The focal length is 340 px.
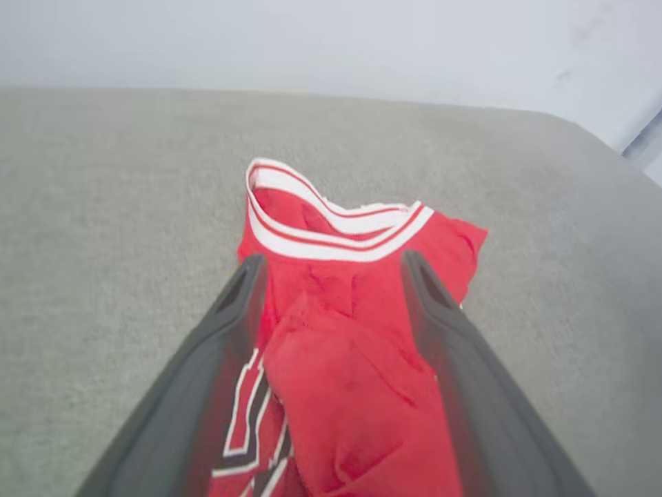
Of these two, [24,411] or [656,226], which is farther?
[656,226]

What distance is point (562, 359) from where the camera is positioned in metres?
0.246

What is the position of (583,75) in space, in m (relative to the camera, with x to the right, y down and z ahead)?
(0.608, -0.418, 0.752)

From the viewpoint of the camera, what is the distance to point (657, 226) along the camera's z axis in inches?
15.32

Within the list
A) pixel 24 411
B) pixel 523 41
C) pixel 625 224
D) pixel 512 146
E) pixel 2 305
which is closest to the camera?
pixel 24 411

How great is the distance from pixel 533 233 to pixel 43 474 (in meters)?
0.389

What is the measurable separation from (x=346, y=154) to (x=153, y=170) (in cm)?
17.6

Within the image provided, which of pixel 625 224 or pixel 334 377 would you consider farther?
pixel 625 224

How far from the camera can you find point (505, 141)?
0.443 m

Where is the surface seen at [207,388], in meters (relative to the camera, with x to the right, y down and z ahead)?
(-0.024, 0.027, 0.066)

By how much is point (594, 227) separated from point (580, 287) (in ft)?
0.345

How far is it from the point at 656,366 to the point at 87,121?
0.553 metres

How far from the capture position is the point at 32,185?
254 mm

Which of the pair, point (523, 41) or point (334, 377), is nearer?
point (334, 377)

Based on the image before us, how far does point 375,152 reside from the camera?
1.175 feet

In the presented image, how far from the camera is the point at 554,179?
0.398 meters

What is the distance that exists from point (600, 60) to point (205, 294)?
1004 mm

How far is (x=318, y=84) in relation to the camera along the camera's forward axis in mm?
602

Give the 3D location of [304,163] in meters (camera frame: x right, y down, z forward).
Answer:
(-0.025, -0.081, 0.322)

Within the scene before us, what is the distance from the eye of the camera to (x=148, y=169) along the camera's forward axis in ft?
0.930

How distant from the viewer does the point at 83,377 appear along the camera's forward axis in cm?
18.2

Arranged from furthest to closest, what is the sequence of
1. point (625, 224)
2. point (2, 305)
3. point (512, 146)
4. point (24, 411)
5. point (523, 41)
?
point (523, 41)
point (512, 146)
point (625, 224)
point (2, 305)
point (24, 411)
